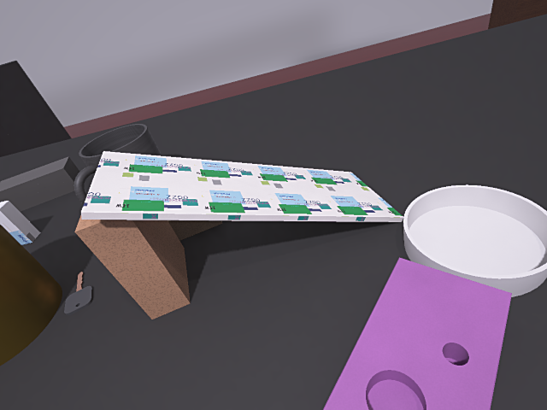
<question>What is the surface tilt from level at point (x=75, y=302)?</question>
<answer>1 degree</answer>
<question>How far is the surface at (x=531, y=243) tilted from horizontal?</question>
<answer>0 degrees</answer>
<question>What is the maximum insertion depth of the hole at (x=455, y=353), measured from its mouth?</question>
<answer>1.9 cm</answer>
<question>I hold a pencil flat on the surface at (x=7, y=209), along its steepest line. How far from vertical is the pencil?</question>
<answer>1 degree</answer>
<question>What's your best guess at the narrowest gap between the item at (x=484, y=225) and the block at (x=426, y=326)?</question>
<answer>0.5 cm</answer>
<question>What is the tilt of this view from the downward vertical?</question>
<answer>53 degrees</answer>
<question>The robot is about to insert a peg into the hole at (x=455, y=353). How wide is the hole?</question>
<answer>1.2 cm</answer>
